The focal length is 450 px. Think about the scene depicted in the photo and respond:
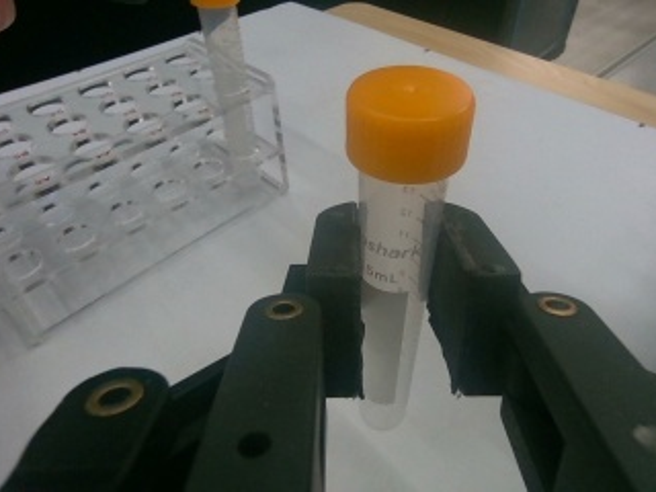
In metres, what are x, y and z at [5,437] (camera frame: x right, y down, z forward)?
(-0.125, 0.075, 0.182)

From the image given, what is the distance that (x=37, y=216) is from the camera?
0.197 m

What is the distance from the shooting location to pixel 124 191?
0.708 ft

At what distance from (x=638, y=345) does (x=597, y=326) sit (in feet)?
0.528

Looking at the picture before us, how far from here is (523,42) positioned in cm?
151.0

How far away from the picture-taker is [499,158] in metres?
0.292

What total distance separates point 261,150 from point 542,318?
0.210 metres

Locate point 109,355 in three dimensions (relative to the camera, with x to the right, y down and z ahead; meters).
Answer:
(-0.097, 0.049, 0.205)

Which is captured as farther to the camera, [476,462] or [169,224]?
[169,224]

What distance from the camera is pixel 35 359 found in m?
0.206

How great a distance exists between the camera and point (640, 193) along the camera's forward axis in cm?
26.0

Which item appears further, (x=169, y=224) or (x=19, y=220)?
(x=169, y=224)

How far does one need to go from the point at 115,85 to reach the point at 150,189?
6.1 centimetres

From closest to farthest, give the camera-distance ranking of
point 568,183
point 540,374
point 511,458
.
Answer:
1. point 540,374
2. point 511,458
3. point 568,183

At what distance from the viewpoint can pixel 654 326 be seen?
0.195 m

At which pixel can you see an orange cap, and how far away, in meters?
(408, 124), 0.061 meters

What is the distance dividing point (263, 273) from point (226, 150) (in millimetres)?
70

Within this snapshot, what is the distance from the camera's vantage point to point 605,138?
30.3 cm

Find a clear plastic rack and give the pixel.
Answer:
(80, 206)
